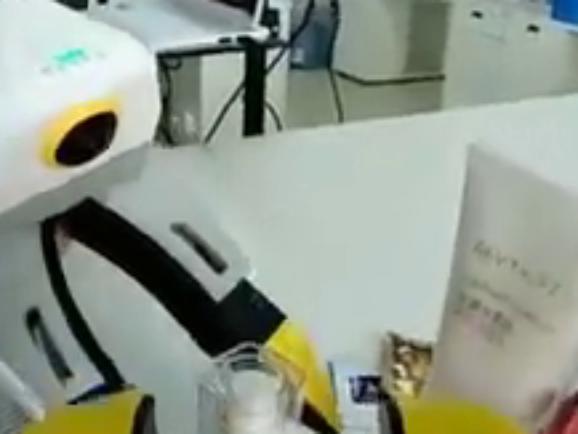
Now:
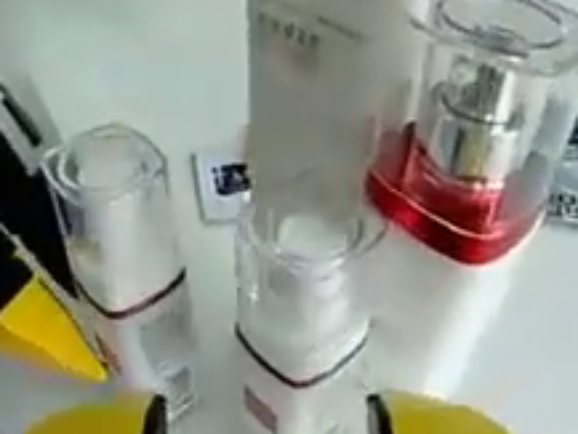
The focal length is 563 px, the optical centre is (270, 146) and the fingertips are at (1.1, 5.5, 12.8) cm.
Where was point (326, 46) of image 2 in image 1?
[518, 330]
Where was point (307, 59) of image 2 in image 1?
[497, 333]
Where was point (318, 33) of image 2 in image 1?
[514, 320]
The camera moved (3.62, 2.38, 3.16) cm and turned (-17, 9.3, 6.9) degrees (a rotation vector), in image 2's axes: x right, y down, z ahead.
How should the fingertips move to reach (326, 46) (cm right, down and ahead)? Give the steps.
In image 1: (518, 330)
Lens distortion: too large to triangulate
Depth ≈ 13.5 cm
Right of the camera = (x - centre x) × depth / focal length = (326 - 270) × 13.5 / 563 = 1.3 cm
Down from the camera = (y - centre y) × depth / focal length = (46 - 146) × 13.5 / 563 = -2.4 cm
Offset = (right, down, depth) - fingertips = (1.3, -2.4, 13.5) - (1.1, 5.5, 12.8) = (0.2, -7.9, 0.7) cm
Between the fingers? no
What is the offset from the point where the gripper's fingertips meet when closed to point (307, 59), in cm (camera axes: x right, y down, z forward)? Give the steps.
In image 1: (497, 333)
Lens distortion: too large to triangulate
Depth ≈ 14.0 cm
Right of the camera = (x - centre x) × depth / focal length = (307 - 270) × 14.0 / 563 = 0.9 cm
Down from the camera = (y - centre y) × depth / focal length = (59 - 146) × 14.0 / 563 = -2.2 cm
Offset = (right, down, depth) - fingertips = (0.9, -2.2, 14.0) - (1.1, 5.5, 12.8) = (-0.2, -7.7, 1.2) cm
Between the fingers? no
